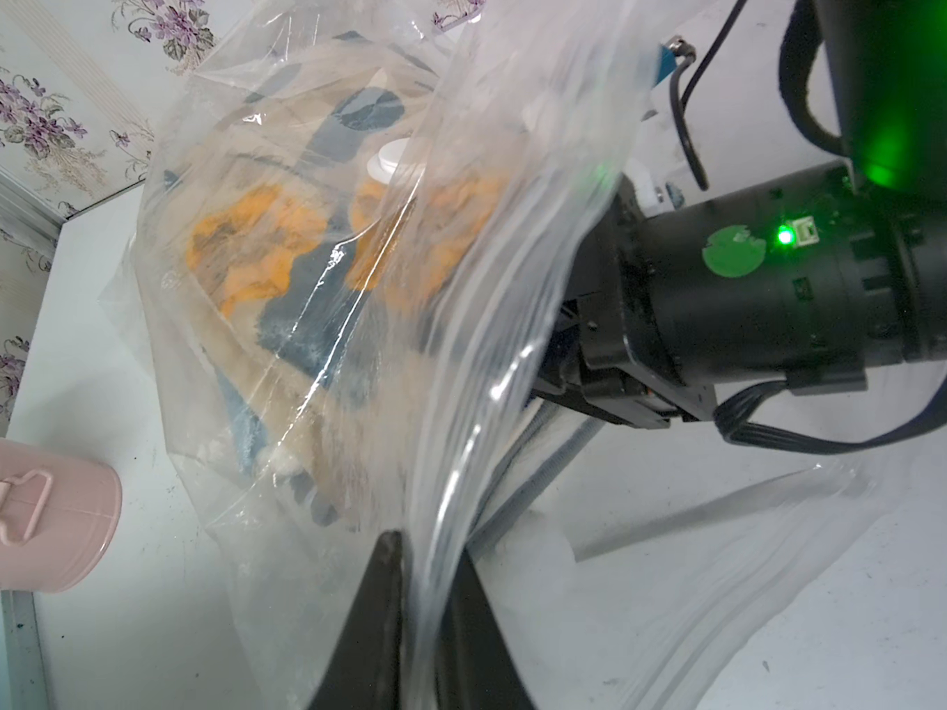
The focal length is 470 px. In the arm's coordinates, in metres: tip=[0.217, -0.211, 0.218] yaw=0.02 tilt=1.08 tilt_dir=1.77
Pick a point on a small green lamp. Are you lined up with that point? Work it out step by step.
Small green lamp: pixel (787, 237)
Going straight down, the gripper lands at: (542, 592)
Gap right in the image ≈ 0.096 m
Gap up in the image ≈ 0.071 m
Image right, in the arm's axes = (cos(yaw), sin(yaw)) = (cos(0.02), sin(0.02)) = (1.000, 0.020)
Image up, in the arm's axes = (-sin(yaw), cos(yaw)) = (-0.020, 1.000)
Move = gap right · image right + gap up · image up = 0.096 · (1.000, 0.020) + 0.071 · (-0.020, 1.000) = (0.095, 0.073) m
Target = tip + move = (0.217, -0.211) + (0.095, 0.073) = (0.312, -0.138) m
Distance to move = √(0.095² + 0.073²) = 0.120 m
Lined up (within 0.02 m)? 0.120 ≥ 0.02, so no
